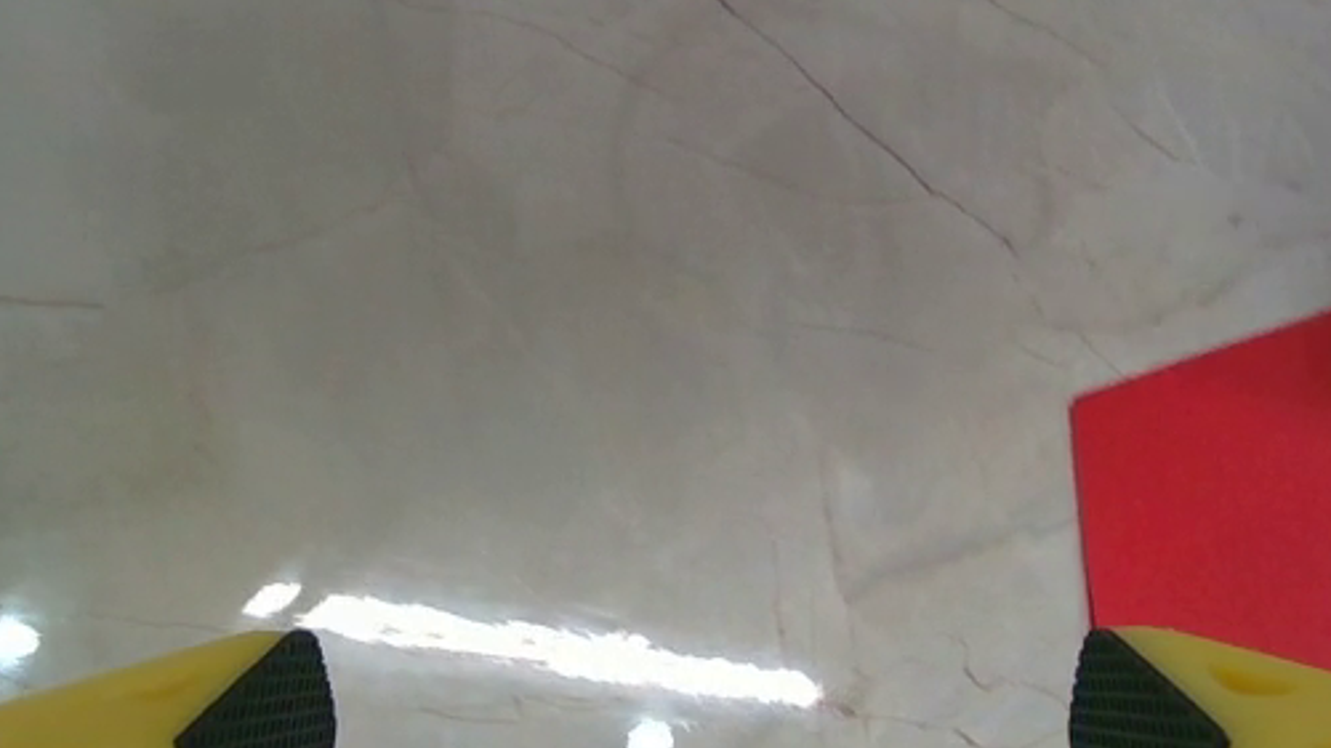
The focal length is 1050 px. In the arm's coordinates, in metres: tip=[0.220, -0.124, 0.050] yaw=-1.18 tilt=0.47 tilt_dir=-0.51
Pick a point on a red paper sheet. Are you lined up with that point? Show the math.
Red paper sheet: at (1324, 491)
Where the gripper would land: (586, 533)
Gap right in the image ≈ 0.121 m
Gap up in the image ≈ -0.011 m (measured in the arm's xy plane; from this camera angle, the point appears above the landing spot)
Image right, in the arm's axes = (cos(yaw), sin(yaw)) = (cos(-1.18), sin(-1.18)) = (0.381, -0.925)
Image up, in the arm's axes = (-sin(yaw), cos(yaw)) = (0.925, 0.381)
Move = gap right × image right + gap up × image up = 0.121 × (0.381, -0.925) + (-0.011) × (0.925, 0.381) = (0.036, -0.116) m
Target = tip + move = (0.220, -0.124) + (0.036, -0.116) = (0.256, -0.240) m
Distance to move = √(0.036² + (-0.116)²) = 0.121 m
Lined up (within 0.02 m)? 0.121 ≥ 0.02, so no
